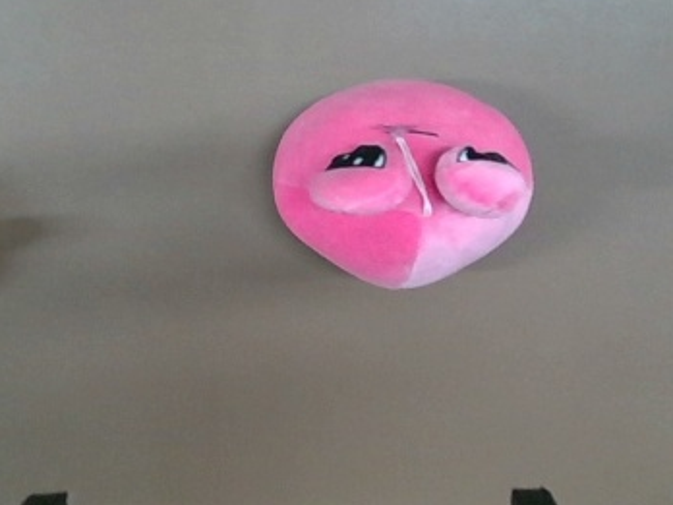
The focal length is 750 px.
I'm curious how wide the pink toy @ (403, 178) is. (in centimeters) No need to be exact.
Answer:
Approximately 18 centimeters.
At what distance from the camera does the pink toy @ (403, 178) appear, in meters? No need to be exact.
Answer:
Approximately 0.43 meters.
